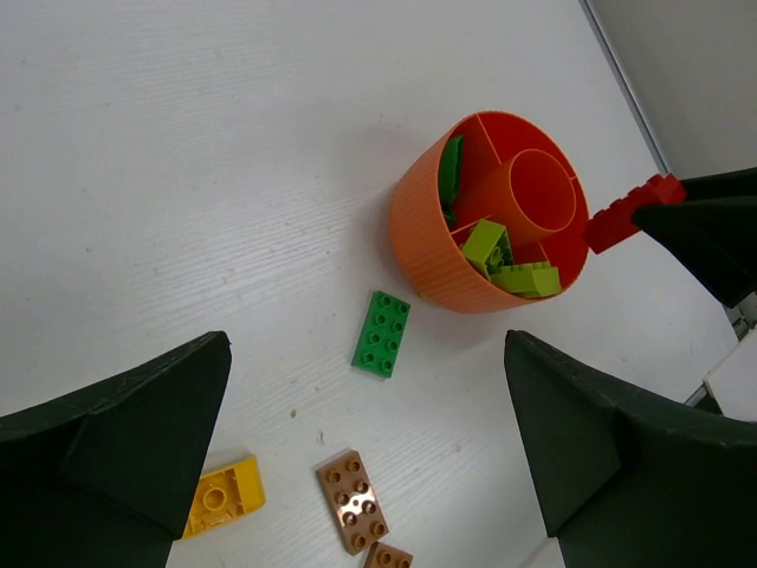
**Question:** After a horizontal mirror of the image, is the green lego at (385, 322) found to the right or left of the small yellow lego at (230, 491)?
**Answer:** left

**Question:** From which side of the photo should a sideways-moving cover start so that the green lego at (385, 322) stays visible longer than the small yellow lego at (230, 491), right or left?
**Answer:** left

